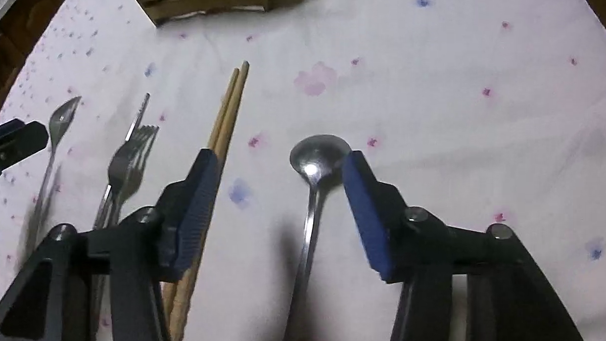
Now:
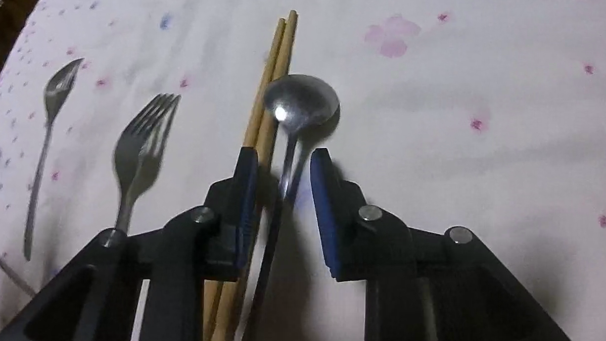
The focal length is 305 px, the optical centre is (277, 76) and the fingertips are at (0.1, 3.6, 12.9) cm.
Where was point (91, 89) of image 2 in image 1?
[89, 122]
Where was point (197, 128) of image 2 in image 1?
[170, 150]
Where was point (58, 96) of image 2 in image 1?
[61, 126]
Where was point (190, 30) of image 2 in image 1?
[168, 77]
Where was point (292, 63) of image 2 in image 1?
[241, 103]
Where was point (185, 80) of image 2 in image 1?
[163, 115]
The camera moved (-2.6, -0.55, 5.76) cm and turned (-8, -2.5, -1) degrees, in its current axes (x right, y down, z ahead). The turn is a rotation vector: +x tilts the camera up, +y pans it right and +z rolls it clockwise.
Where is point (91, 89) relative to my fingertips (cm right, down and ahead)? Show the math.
Match in image 1: (89, 122)
Lens distortion: too large to triangulate
Depth: about 21.3 cm
Right of the camera: about -15.0 cm
Down from the camera: about 1.1 cm
From the fingertips = (right, down, depth) - fingertips = (-15.0, 1.1, 21.3) - (0.1, 3.6, 12.9) = (-15.1, -2.5, 8.4) cm
Is that point where the fingertips would close? no
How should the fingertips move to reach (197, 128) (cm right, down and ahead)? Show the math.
Match in image 1: (170, 150)
Lens distortion: too large to triangulate
Depth: about 16.2 cm
Right of the camera: about -4.4 cm
Down from the camera: about 2.9 cm
From the fingertips = (right, down, depth) - fingertips = (-4.4, 2.9, 16.2) - (0.1, 3.6, 12.9) = (-4.5, -0.7, 3.3) cm
Is that point where the fingertips would close? no
